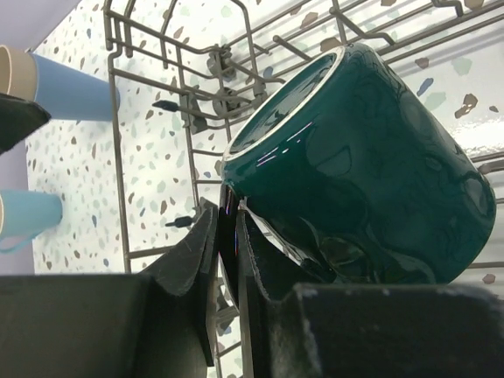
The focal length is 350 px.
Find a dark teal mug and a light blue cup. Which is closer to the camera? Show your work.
Dark teal mug: pixel (343, 163), depth ≈ 11.3 cm
Light blue cup: pixel (17, 213), depth ≈ 57.4 cm
Compare the depths: 11.3 < 57.4
Closer: dark teal mug
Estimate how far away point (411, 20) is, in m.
0.282
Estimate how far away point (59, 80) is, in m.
0.451
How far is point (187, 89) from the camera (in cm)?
33.7
